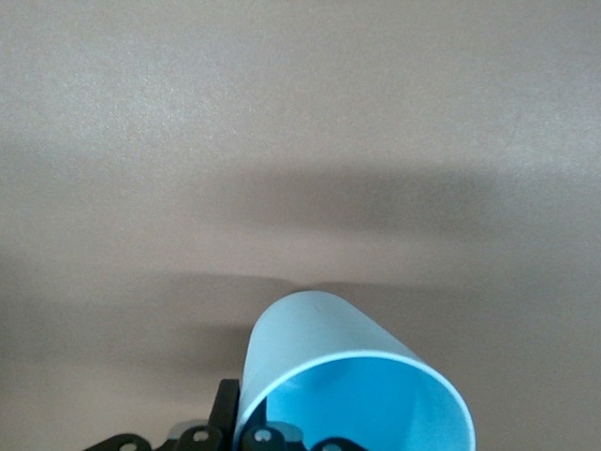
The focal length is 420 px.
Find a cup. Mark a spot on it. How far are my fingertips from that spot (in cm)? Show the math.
Where the fingertips would meet: pixel (242, 419), depth ≈ 16.4 cm
Cup: pixel (333, 375), depth ≈ 21.6 cm
Ahead = object depth − fingertip depth = 21.6 − 16.4 = 5.2 cm
Right of the fingertips ≈ 4.4 cm
Down from the fingertips ≈ -0.3 cm
Straight-line distance = √(ahead² + right² + down²) = √(5.2² + 4.4² + (-0.3)²) = 6.8 cm
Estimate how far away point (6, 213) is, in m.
0.214
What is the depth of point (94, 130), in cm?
20.2
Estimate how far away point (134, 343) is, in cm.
23.1
